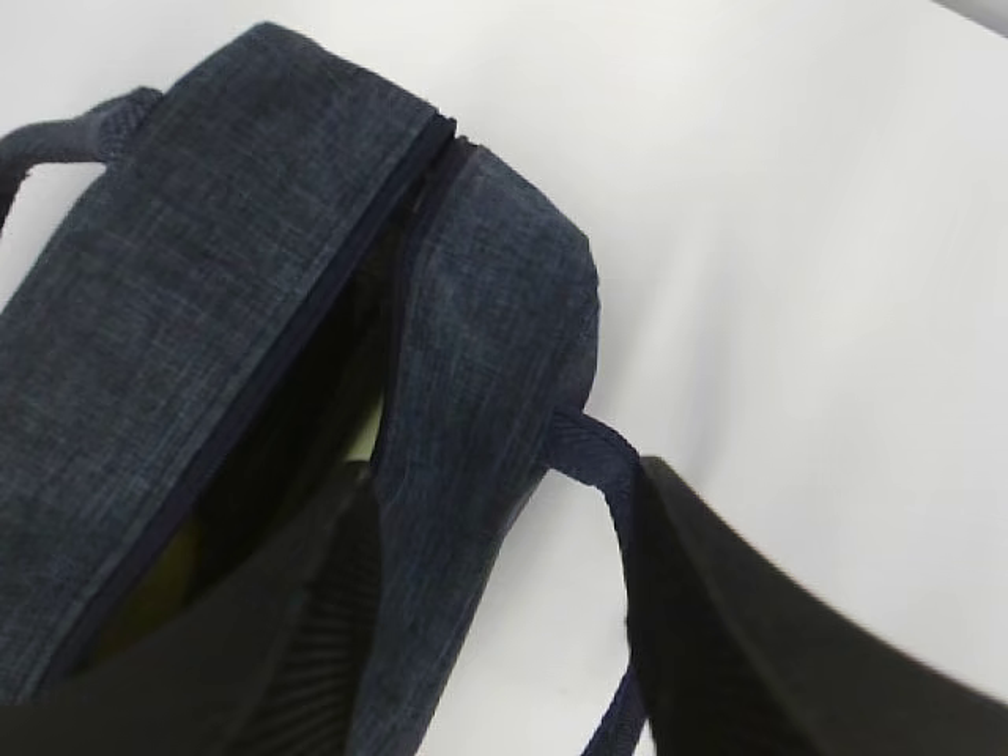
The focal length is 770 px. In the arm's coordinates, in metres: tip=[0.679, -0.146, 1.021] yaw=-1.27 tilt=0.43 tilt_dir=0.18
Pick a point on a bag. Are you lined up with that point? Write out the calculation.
Bag: at (292, 255)
Going straight down, the gripper lands at: (482, 463)
Offset right in the picture ≈ -0.040 m
Offset up in the picture ≈ 0.045 m
Picture right, in the arm's axes = (cos(yaw), sin(yaw)) = (cos(-1.27), sin(-1.27)) = (0.296, -0.955)
Picture up, in the arm's axes = (-sin(yaw), cos(yaw)) = (0.955, 0.296)
Move = offset right × picture right + offset up × picture up = -0.040 × (0.296, -0.955) + 0.045 × (0.955, 0.296) = (0.031, 0.052) m
Target = tip + move = (0.679, -0.146) + (0.031, 0.052) = (0.710, -0.094) m
Length of the move = √(0.031² + 0.052²) = 0.061 m
Lined up (within 0.02 m)? 0.061 ≥ 0.02, so no
